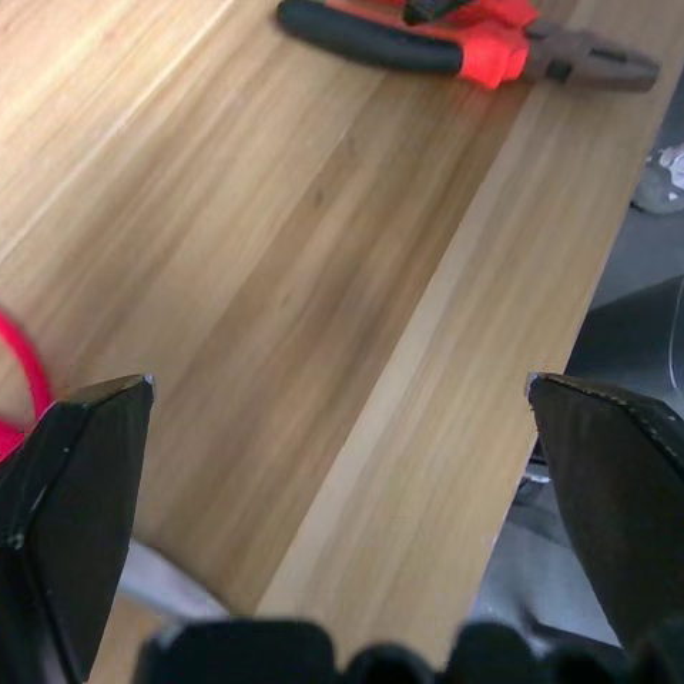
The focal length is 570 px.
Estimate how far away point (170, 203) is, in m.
0.207
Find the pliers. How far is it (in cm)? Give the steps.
Location: (489, 43)
Opposite edges: (308, 42), (623, 46)
Size in the image = √((623 − 308)² + (46 − 42)²) = 315 px
Actual size ≈ 12.7 cm
Depth = focal length × actual size ÷ size in the image = 570 × 12.7 ÷ 315 = 23.0 cm
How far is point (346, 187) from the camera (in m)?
0.217
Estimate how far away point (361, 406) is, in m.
0.185
